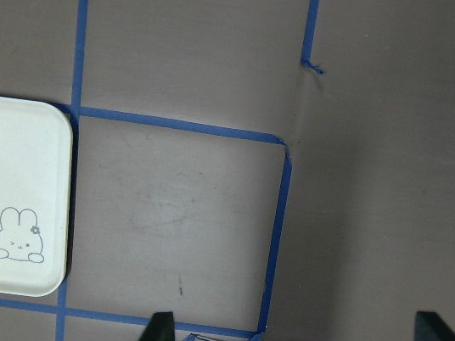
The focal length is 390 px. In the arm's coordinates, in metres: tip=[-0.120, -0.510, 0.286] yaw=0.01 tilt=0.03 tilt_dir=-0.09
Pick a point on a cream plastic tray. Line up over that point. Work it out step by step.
Cream plastic tray: at (32, 131)
Where the gripper would land: (273, 198)
Error right in the image ≈ -0.264 m
Error up in the image ≈ 0.082 m
Image right, in the arm's axes = (cos(yaw), sin(yaw)) = (cos(0.01), sin(0.01)) = (1.000, 0.010)
Image up, in the arm's axes = (-sin(yaw), cos(yaw)) = (-0.010, 1.000)
Move = error right · image right + error up · image up = -0.264 · (1.000, 0.010) + 0.082 · (-0.010, 1.000) = (-0.265, 0.079) m
Target = tip + move = (-0.120, -0.510) + (-0.265, 0.079) = (-0.385, -0.431) m
Length of the move = √((-0.265)² + 0.079²) = 0.277 m
Lined up before the move (within 0.02 m)? 0.277 ≥ 0.02, so no
